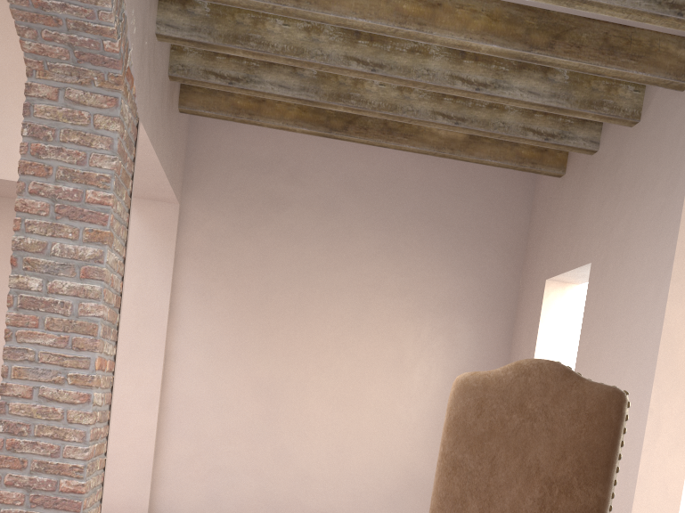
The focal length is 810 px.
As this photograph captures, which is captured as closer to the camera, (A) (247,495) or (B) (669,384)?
(B) (669,384)

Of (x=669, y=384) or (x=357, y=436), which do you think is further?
(x=357, y=436)

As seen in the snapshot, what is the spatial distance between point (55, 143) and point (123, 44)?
492 mm

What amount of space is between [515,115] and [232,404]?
2685 mm

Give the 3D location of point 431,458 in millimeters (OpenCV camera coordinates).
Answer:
(671, 1475, 5923)

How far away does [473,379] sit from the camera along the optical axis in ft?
7.16

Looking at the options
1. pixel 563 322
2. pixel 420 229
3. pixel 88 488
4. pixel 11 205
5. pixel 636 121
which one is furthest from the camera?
pixel 11 205

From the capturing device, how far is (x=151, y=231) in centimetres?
591

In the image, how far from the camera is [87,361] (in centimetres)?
354

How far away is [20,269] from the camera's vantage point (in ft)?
11.8

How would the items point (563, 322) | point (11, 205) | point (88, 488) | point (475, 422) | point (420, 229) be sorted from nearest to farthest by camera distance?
point (475, 422) → point (88, 488) → point (563, 322) → point (420, 229) → point (11, 205)

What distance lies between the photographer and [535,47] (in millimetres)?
4028

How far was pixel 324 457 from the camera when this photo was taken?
19.2ft

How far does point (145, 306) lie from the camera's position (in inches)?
229

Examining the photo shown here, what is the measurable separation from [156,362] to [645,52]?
358 cm

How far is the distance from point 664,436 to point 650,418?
0.37 ft

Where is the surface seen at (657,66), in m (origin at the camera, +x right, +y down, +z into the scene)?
(1.45, -0.84, 4.07)

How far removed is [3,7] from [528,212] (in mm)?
3868

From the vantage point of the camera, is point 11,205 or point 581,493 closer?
point 581,493

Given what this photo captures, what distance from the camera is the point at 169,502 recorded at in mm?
5692

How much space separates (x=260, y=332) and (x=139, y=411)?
3.39 ft

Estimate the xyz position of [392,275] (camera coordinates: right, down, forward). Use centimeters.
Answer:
(37, 14, 610)

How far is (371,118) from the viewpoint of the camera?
5.58 m
